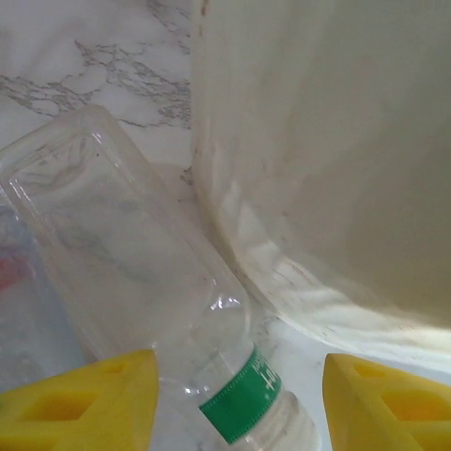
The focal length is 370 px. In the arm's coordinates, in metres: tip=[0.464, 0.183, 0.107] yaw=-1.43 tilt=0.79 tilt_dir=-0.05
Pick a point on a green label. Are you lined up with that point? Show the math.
Green label: pixel (244, 399)
Where the gripper would land if lowered vertically: (208, 366)
Gap right in the image: about 0.010 m
Gap up in the image: about -0.012 m
Image right, in the arm's axes = (cos(yaw), sin(yaw)) = (cos(-1.43), sin(-1.43)) = (0.140, -0.990)
Image up, in the arm's axes = (-sin(yaw), cos(yaw)) = (0.990, 0.140)
Move = gap right * image right + gap up * image up = 0.010 * (0.140, -0.990) + (-0.012) * (0.990, 0.140) = (-0.010, -0.012) m
New position = tip + move = (0.464, 0.183) + (-0.010, -0.012) = (0.454, 0.171) m
Distance to move = sqrt((-0.010)^2 + (-0.012)^2) = 0.016 m
Lined up (within 0.02 m)? 0.016 < 0.02, so yes
